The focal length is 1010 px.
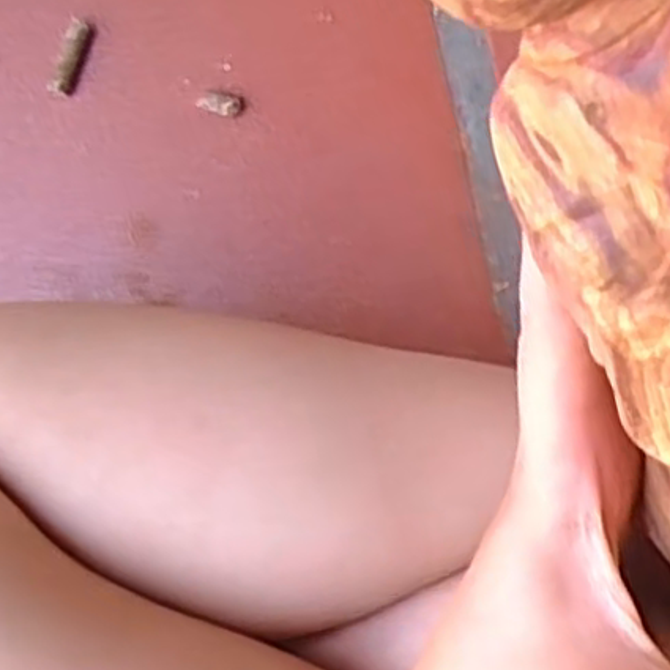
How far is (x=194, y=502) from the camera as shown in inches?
11.32

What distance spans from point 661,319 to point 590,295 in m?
0.016

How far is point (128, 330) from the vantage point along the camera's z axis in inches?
12.54

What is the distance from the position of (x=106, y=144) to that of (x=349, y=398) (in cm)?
19.4

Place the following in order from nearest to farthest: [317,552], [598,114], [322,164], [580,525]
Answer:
[598,114] → [580,525] → [317,552] → [322,164]

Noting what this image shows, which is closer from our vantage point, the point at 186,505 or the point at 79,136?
the point at 186,505

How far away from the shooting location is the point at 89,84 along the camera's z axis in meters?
0.433

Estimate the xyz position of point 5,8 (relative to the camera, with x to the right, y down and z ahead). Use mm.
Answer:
(-140, -139, 448)

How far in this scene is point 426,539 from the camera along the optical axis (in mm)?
296

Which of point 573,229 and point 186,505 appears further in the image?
point 186,505

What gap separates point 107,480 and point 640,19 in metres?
0.195

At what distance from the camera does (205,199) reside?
1.370ft

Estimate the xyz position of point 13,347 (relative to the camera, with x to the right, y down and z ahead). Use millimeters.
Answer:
(-98, 4, 313)

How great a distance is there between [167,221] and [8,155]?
3.00 inches

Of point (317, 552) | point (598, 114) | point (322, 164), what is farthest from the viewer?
point (322, 164)

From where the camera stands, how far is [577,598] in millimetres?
202

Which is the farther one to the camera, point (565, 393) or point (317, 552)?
point (317, 552)

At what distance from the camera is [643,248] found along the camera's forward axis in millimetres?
184

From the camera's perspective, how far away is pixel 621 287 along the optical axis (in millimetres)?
184

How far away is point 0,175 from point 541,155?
1.009 feet

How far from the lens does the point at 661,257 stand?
0.183 meters

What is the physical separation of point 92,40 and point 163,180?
0.067 meters

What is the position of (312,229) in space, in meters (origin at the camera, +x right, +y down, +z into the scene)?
(-0.009, -0.043, 0.417)
